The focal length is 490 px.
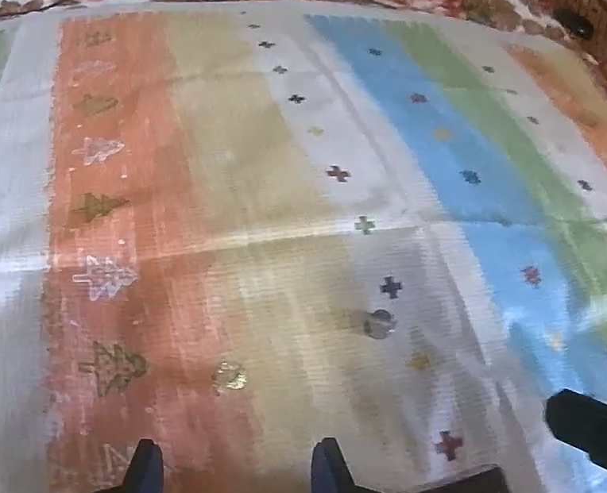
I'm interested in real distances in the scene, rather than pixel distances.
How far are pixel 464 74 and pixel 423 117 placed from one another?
0.172 m

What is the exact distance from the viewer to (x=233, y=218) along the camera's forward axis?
35.5cm

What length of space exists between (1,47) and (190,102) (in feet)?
0.884

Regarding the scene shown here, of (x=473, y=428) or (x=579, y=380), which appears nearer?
(x=473, y=428)

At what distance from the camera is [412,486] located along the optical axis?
25.8cm

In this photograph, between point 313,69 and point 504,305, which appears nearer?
point 504,305

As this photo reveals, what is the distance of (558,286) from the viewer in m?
0.388

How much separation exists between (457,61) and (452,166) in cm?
26.7

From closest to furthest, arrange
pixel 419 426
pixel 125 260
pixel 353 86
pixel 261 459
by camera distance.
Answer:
pixel 261 459 < pixel 419 426 < pixel 125 260 < pixel 353 86

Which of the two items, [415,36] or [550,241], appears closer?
[550,241]

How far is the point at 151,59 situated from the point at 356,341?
1.209 feet

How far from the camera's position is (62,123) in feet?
1.292

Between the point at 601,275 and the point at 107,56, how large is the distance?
549 mm

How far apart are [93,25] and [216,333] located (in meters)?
0.447

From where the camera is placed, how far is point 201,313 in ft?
0.990

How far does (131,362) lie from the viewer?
0.270 m

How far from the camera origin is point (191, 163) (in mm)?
386

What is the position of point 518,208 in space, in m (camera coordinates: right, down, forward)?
(0.207, -0.043, 0.440)

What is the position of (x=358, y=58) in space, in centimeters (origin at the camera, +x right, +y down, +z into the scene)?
(7.1, -23.0, 56.2)

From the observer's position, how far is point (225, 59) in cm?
50.2

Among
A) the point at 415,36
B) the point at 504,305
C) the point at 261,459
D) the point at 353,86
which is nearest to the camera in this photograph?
the point at 261,459

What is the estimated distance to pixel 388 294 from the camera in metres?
0.337

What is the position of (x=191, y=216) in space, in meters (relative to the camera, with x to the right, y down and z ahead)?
(-0.081, -0.023, 0.350)
